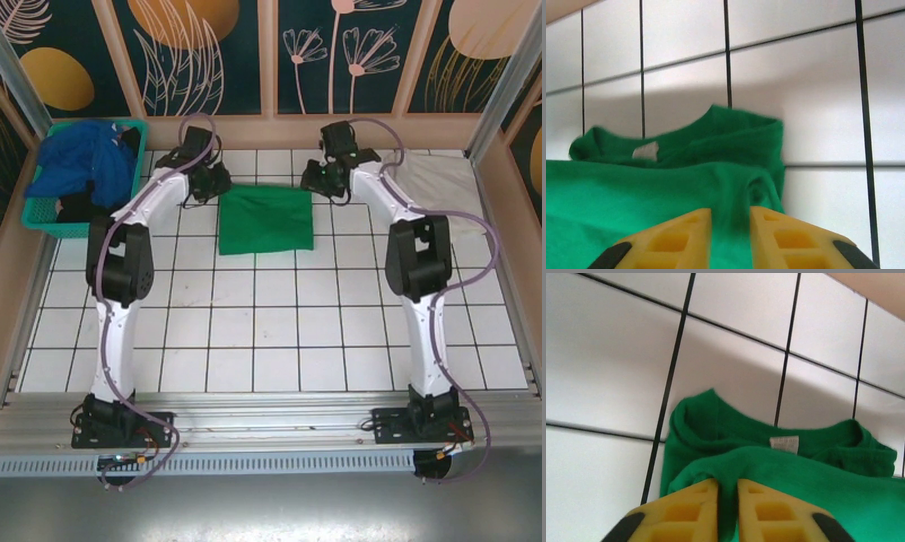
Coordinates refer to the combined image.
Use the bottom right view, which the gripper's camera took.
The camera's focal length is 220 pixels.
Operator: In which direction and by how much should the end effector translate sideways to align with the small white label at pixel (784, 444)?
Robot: 52 mm right
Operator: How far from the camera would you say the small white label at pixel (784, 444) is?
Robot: about 198 mm
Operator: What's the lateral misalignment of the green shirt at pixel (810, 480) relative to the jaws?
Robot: 47 mm right
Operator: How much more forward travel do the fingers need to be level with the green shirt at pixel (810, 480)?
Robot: about 25 mm
